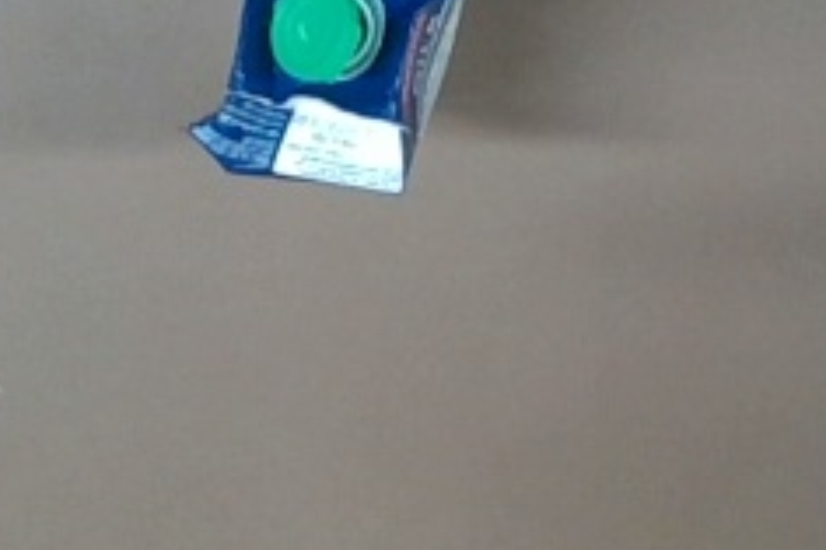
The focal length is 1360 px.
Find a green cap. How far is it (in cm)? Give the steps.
Position in the image: (327, 26)
Opposite edges: (271, 26), (383, 26)
Apparent size = 383 - 271 = 112 px
Actual size ≈ 3.2 cm
Distance from the camera = focal length × actual size / apparent size = 1360 × 3.2 / 112 = 38.9 cm
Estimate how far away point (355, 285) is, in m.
0.625
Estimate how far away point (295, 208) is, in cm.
61.7
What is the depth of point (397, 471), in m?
0.647
